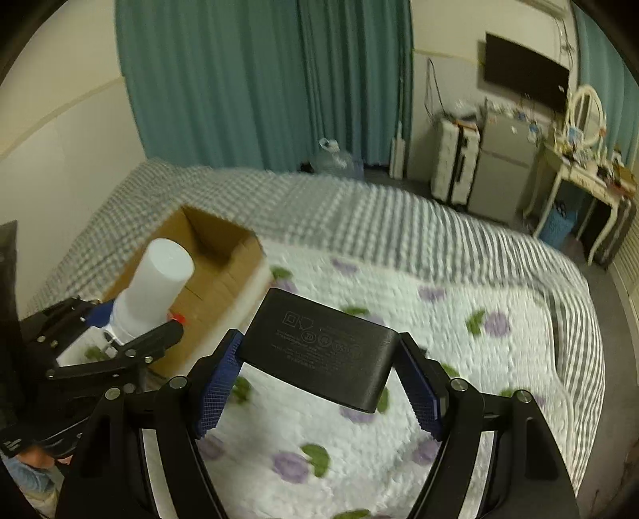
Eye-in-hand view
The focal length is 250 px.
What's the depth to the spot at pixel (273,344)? roughly 0.10 m
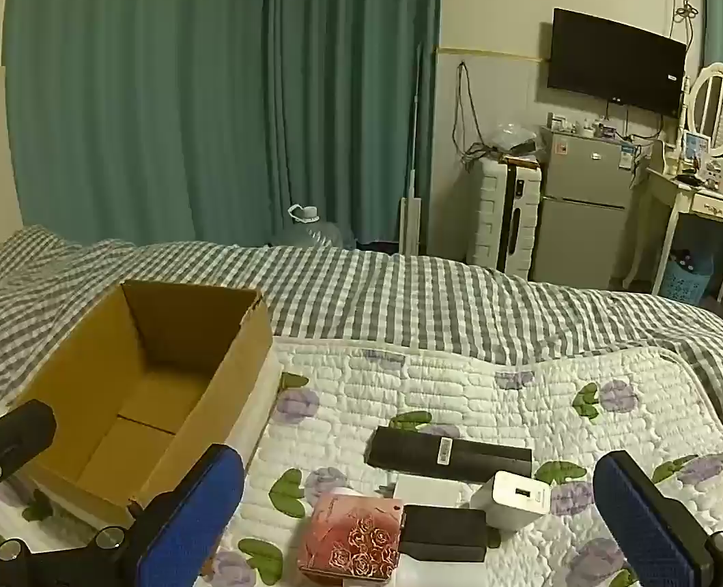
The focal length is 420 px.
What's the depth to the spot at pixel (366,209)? roughly 2.35 m
